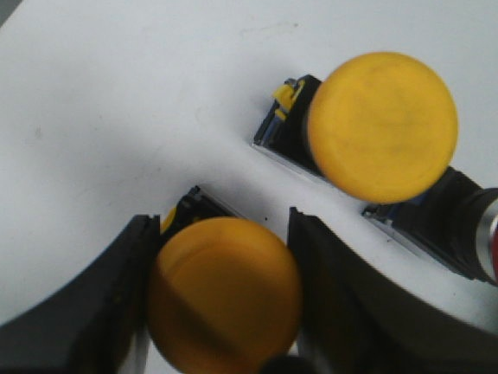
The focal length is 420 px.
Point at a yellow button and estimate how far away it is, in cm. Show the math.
Pixel: (226, 292)
Edge pixels: (148, 295), (301, 295)
Size in pixels = 301 - 148 = 153 px
Real size ~ 3.8 cm
Depth = focal length * real size / size in pixels = 420 * 3.8 / 153 = 10.4 cm
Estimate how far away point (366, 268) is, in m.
0.092
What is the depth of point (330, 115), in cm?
10.3
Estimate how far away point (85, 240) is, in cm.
16.9
